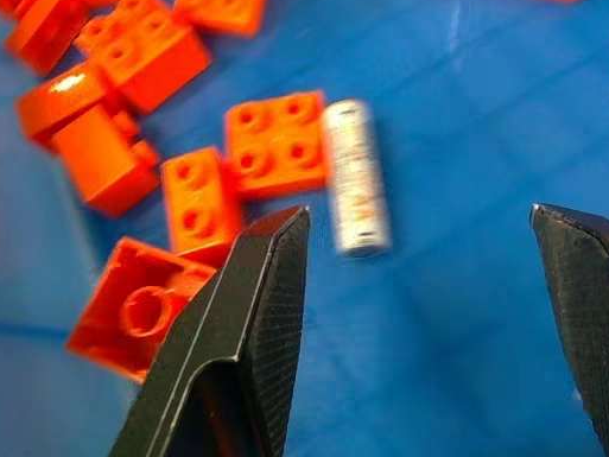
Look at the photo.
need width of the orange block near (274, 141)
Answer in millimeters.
Approximately 32 millimeters.

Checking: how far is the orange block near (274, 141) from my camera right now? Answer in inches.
Approximately 6.0 inches.

